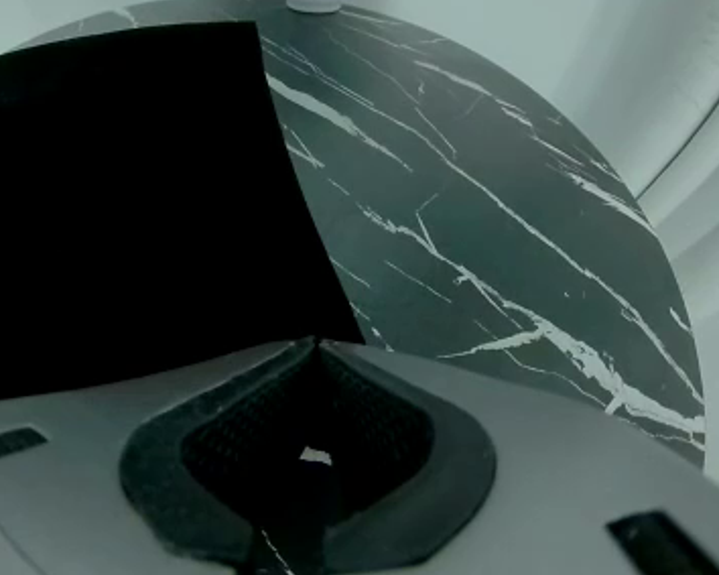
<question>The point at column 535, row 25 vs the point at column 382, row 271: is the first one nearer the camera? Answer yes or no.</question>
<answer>No.</answer>
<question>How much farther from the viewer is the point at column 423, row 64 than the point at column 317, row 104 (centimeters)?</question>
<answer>5.6</answer>
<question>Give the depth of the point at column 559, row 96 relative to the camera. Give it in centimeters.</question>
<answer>52.3</answer>
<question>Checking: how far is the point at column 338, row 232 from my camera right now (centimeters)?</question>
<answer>14.6</answer>
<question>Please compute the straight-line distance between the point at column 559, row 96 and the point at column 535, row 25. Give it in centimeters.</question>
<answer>19.3</answer>
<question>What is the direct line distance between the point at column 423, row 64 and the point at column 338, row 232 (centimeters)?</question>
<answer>22.4</answer>
